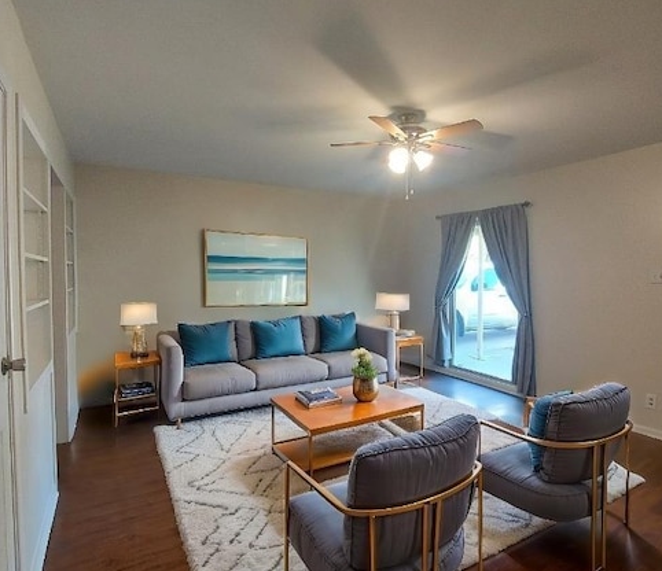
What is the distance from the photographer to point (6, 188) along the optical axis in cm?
158

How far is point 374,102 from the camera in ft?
8.14

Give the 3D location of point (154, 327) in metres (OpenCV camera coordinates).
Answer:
(-1.90, 0.45, 4.53)

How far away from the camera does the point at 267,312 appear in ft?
16.7

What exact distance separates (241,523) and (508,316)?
12.2 feet

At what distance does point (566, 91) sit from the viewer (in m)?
2.28

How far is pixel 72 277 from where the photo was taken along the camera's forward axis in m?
3.83

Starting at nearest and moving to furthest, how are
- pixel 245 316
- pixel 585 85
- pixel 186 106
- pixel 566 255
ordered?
pixel 585 85, pixel 186 106, pixel 566 255, pixel 245 316

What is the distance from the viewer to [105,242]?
165 inches

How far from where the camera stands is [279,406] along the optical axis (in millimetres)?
3059

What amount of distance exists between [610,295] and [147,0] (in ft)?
12.9

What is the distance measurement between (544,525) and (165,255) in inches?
159

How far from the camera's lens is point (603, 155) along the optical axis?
3.53 meters

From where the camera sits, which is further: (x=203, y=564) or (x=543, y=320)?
(x=543, y=320)

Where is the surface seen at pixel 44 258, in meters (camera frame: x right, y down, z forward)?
(-1.61, -0.15, 2.39)

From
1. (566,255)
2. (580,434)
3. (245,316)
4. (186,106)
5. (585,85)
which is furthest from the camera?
(245,316)

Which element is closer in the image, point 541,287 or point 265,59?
point 265,59

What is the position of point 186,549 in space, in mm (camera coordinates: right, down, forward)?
(-706, 1293, 2072)

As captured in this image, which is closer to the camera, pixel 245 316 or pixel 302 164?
pixel 302 164

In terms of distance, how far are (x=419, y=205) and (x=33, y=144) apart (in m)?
4.51

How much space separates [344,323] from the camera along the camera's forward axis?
15.9ft

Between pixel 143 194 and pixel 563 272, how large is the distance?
4.33 meters

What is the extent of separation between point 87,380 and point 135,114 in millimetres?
2721
